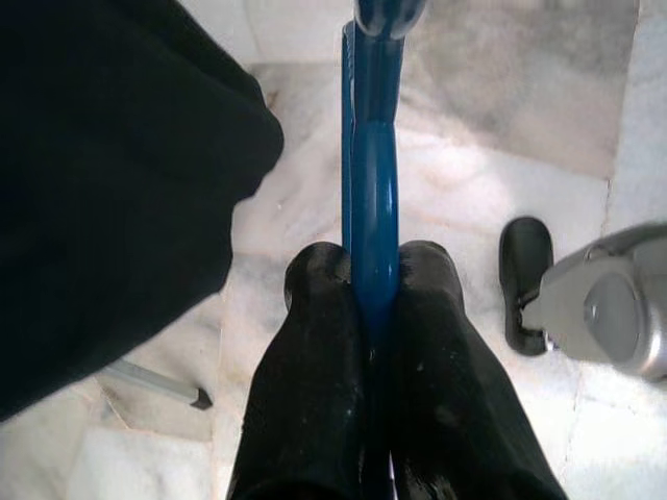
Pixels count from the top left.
camera range to the point at (x=179, y=389) (millimeters):
670
deeper object, the point at (x=421, y=369) vs the point at (x=615, y=207):
point at (x=615, y=207)
the point at (x=484, y=86) z-depth (millimeters):
588
the point at (x=477, y=61) depth value (millimeters):
589
the point at (x=615, y=207) to the point at (x=179, y=389) straight line (millimeters):
697
true distance the point at (x=484, y=283) to the point at (x=477, y=61) (millimeters):
318
the point at (x=484, y=283) distance from viewpoint (millimeters):
598
